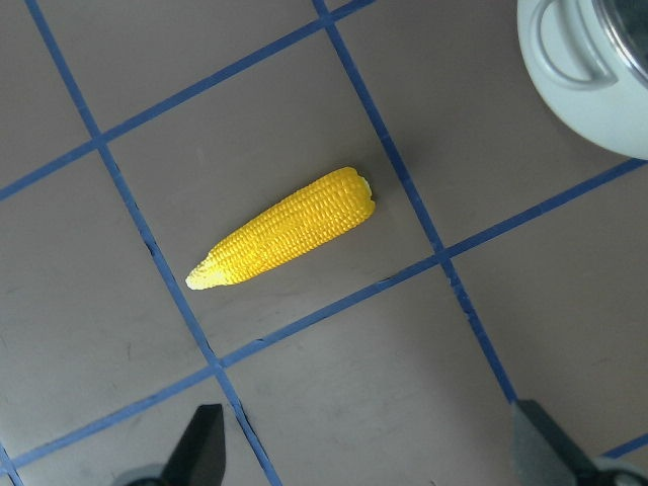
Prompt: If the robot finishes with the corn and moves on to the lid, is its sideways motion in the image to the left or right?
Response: right

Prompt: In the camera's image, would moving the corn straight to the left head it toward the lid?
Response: no

